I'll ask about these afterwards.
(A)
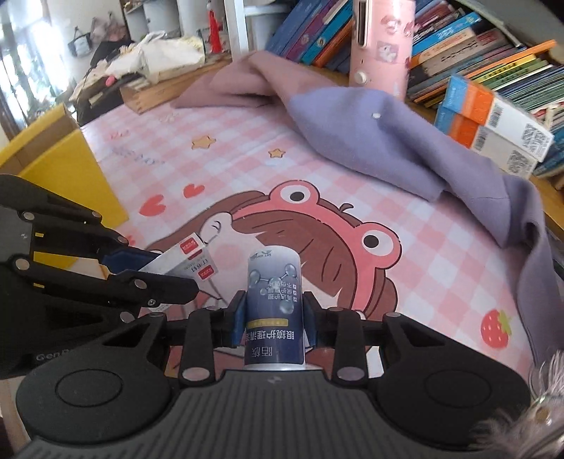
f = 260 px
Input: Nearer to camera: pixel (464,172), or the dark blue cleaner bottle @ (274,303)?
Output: dark blue cleaner bottle @ (274,303)
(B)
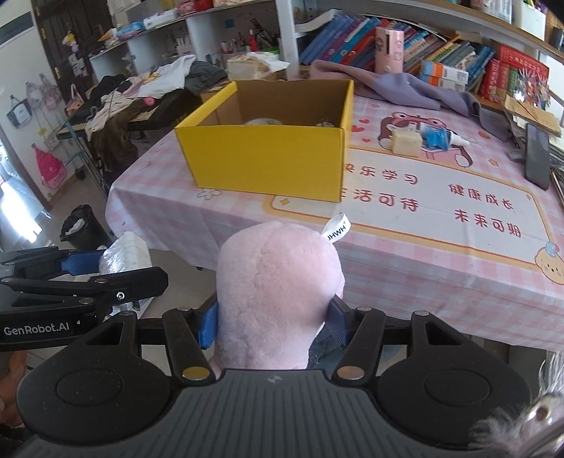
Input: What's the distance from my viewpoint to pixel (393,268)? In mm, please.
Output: 311
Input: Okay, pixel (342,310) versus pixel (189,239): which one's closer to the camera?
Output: pixel (342,310)
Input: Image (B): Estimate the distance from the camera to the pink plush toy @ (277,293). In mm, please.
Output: 111
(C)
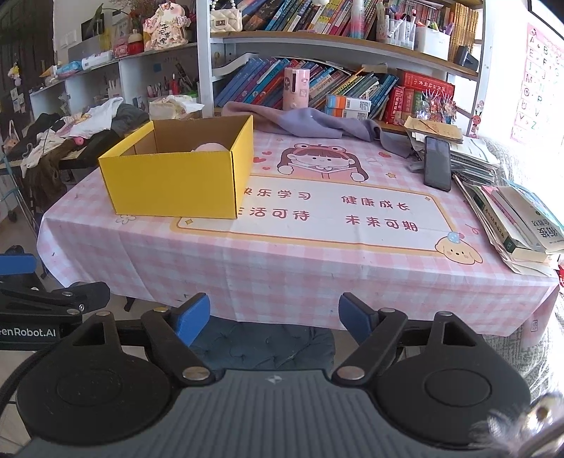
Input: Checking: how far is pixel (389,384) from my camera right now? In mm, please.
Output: 48
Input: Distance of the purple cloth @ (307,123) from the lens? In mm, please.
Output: 713
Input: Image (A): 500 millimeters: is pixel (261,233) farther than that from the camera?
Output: no
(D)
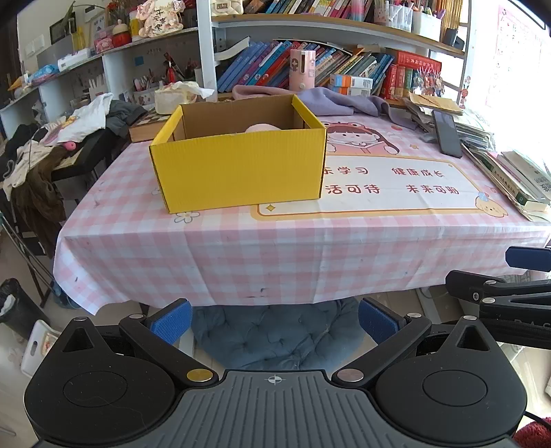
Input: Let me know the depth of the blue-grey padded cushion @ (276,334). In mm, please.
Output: 925
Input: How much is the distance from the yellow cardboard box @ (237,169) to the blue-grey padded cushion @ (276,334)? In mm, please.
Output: 748
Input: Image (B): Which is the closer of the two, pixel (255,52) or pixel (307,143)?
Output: pixel (307,143)
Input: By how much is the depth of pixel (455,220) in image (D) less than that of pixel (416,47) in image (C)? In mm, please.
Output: 204
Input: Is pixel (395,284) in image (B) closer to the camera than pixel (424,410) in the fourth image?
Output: no
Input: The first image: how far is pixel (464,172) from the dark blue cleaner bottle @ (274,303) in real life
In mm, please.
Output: 228
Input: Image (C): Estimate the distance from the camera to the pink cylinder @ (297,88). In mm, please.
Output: 729
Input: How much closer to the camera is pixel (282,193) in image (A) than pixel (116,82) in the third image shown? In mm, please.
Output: 621
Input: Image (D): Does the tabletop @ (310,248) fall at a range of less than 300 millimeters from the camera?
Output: no
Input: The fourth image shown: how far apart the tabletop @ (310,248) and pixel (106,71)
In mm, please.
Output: 971
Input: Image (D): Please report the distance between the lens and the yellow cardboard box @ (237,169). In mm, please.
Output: 336
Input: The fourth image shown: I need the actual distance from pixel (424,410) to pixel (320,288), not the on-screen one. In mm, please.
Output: 411
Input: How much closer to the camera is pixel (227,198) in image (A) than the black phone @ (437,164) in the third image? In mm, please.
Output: 284
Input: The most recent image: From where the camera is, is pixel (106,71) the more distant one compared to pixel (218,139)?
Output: yes
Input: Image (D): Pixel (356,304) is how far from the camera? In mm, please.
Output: 1010
